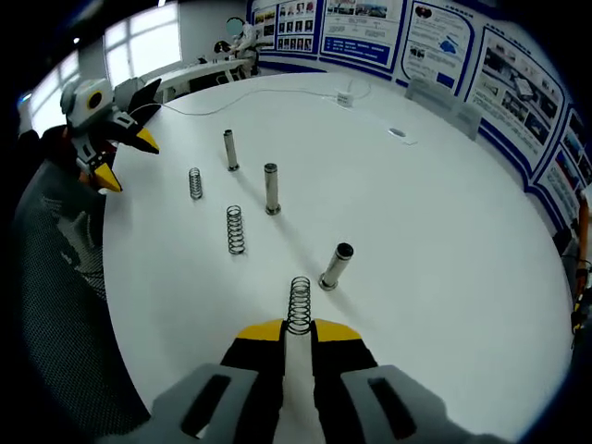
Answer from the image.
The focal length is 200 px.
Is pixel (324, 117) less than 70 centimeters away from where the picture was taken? Yes.
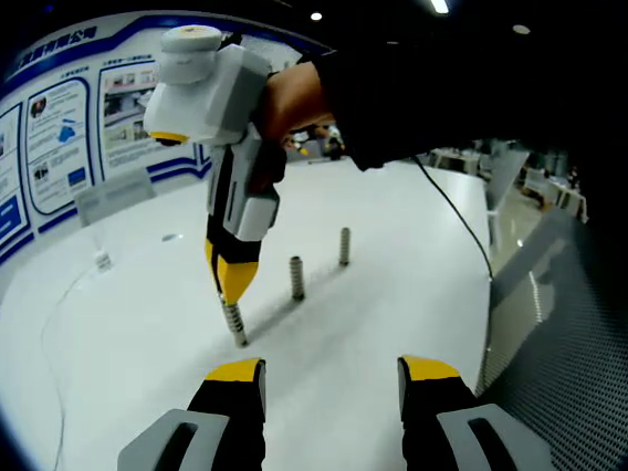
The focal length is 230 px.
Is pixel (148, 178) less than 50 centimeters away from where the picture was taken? No.
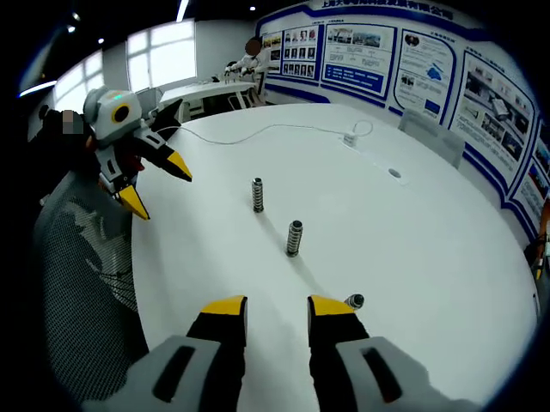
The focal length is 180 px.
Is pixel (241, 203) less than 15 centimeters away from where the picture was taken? No.
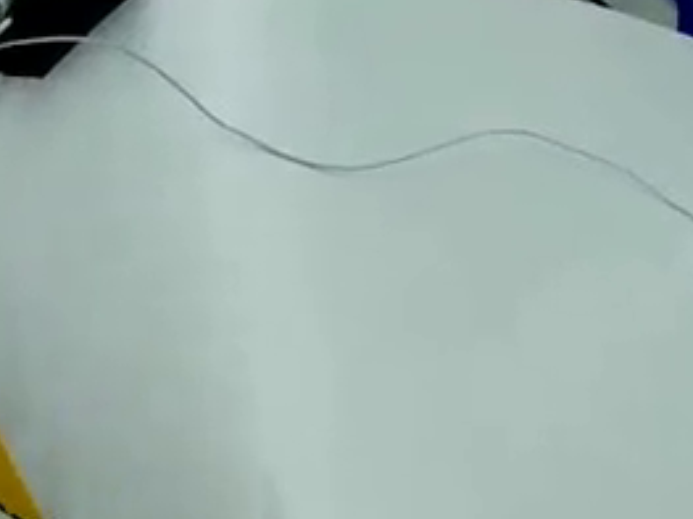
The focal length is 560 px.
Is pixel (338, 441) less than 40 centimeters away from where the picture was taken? Yes.
